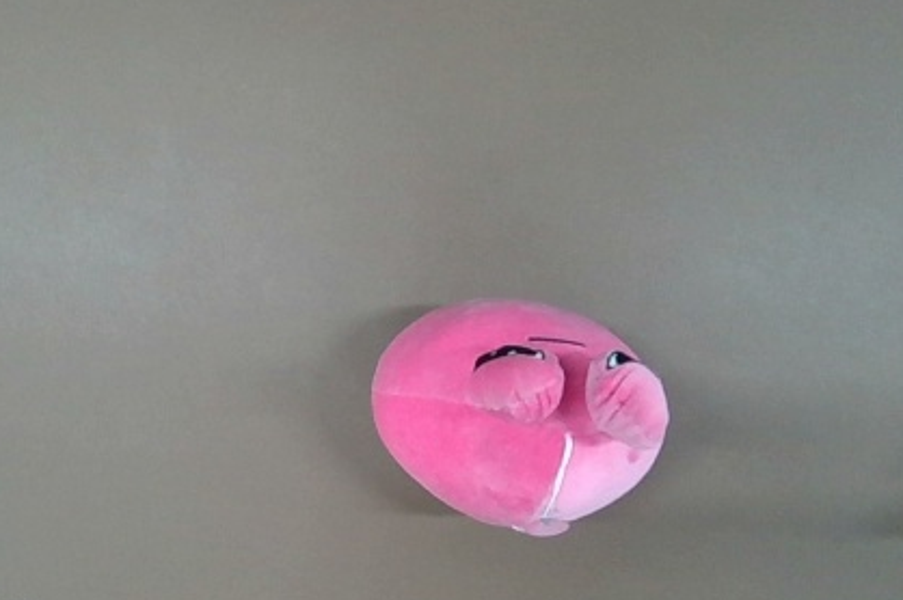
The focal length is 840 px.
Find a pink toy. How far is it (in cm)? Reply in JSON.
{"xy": [515, 408], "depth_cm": 44.2}
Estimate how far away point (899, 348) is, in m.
0.63
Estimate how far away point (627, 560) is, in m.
0.64
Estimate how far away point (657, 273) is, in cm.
63.0
